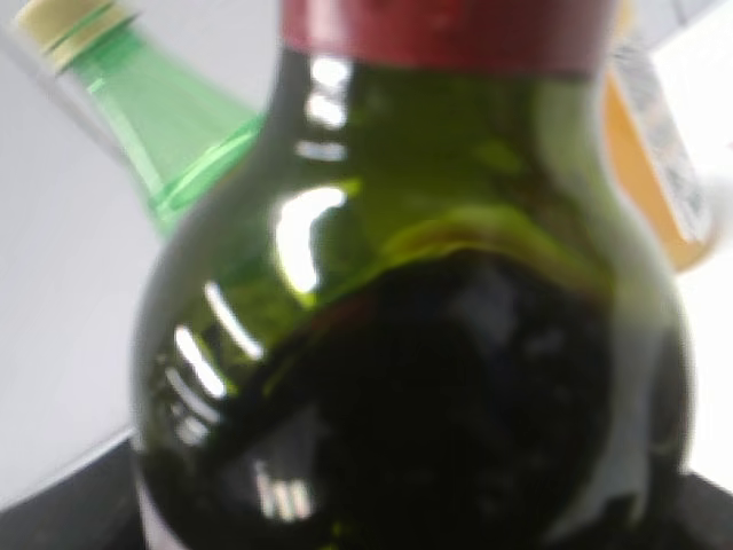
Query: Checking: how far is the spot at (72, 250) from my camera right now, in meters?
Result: 0.414 meters
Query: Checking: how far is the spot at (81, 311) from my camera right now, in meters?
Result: 0.428 meters
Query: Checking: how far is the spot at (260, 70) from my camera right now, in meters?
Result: 0.401 meters
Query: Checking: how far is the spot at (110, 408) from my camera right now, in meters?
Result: 0.455 meters
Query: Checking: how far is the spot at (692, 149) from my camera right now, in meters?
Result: 0.355 meters
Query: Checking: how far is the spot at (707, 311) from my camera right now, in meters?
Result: 0.252 meters
